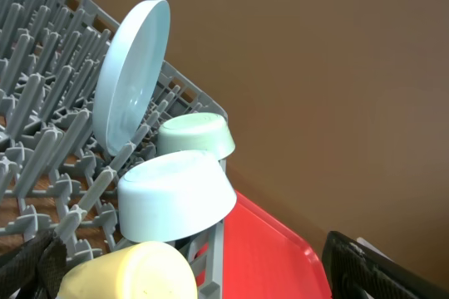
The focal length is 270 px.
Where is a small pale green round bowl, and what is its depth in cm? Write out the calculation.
Position in the image: (196, 131)
Opposite edges: (159, 131), (232, 137)
Size in the image = sqrt((232 - 159)^2 + (137 - 131)^2) = 73 px
True size ≈ 10.3 cm
Depth = focal length * true size / size in the image = 270 * 10.3 / 73 = 38.1 cm
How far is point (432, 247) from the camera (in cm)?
71.8
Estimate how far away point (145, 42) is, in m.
0.349
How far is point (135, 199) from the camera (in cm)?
22.7
